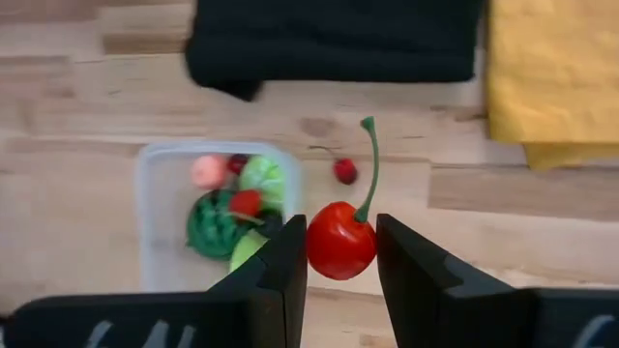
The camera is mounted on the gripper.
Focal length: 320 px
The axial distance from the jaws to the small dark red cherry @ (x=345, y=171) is 156 millimetres.
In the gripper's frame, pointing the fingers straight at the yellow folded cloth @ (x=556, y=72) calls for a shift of 167 millimetres right and 46 millimetres up.
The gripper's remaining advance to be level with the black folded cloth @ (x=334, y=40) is 180 millimetres.
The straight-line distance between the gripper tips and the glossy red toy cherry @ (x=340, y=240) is 12 millimetres.
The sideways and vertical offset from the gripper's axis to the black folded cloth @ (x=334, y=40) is 4 millimetres right and 68 millimetres up.
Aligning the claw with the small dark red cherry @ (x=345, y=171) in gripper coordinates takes 15 millimetres right and 36 millimetres down.
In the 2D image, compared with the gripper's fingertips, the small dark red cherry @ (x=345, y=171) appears higher.
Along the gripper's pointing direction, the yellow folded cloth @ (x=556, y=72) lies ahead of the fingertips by 147 millimetres.
